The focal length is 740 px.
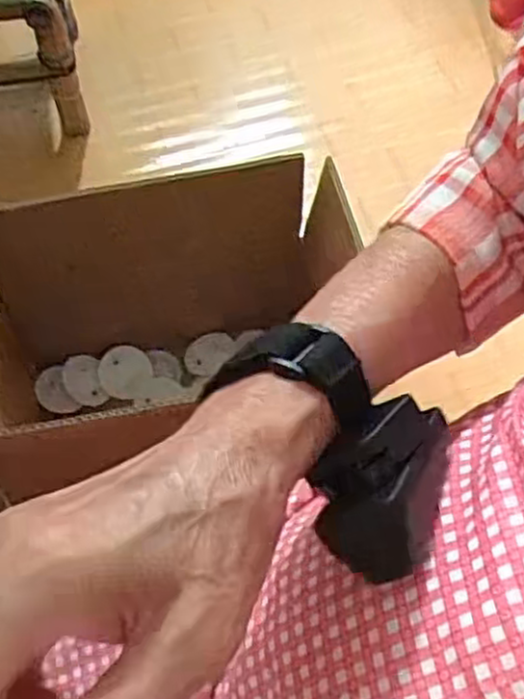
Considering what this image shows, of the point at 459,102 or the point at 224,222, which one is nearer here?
the point at 224,222

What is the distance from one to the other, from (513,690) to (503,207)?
18.5cm

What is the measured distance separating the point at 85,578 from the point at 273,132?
3.799 feet

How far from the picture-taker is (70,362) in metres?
0.911

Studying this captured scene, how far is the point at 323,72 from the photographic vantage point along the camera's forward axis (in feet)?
4.244

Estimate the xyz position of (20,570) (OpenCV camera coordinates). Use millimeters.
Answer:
(-55, 50, 165)

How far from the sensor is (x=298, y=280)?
959mm

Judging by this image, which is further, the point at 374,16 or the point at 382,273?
the point at 374,16

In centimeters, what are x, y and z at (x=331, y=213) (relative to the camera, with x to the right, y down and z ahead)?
(8.3, -16.1, 89.2)

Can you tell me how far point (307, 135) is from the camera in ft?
4.136

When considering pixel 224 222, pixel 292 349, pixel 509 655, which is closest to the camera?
pixel 509 655

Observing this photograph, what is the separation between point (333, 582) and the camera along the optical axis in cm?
26.4

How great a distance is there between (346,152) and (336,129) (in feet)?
0.158

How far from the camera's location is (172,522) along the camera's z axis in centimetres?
18.4

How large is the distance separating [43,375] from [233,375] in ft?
2.266

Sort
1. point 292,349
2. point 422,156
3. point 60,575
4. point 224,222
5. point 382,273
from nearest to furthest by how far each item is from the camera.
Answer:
point 60,575, point 292,349, point 382,273, point 224,222, point 422,156

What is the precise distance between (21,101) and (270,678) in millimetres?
1144

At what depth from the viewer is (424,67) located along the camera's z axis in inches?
51.51

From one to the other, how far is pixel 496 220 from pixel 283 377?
0.128m

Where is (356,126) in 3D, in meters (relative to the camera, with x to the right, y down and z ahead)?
(0.159, -0.372, 1.265)

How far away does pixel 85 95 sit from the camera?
47.52 inches

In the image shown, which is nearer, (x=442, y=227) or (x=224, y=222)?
(x=442, y=227)

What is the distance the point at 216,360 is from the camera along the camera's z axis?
3.123 feet
